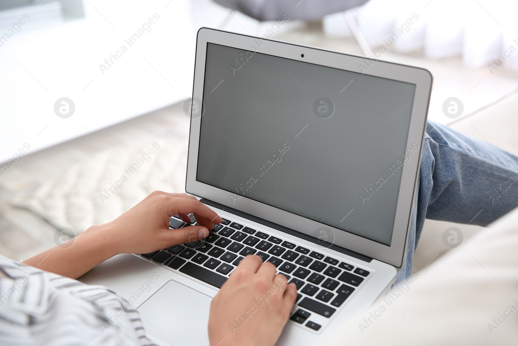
Estimate the distance between the camera and the screen bezel.
A) 0.711 meters
B) 1.466 meters
C) 0.345 meters
A
Estimate the camera's range to the laptop keyboard.
A) 0.494 meters
B) 1.102 meters
C) 0.738 meters
D) 1.645 meters
C
would the laptop lid be more than 0.7 meters across
A) Yes
B) No
B
Find the true width of the screen bezel.
A) 0.300 meters
B) 0.168 meters
C) 0.053 meters
D) 0.094 meters
A
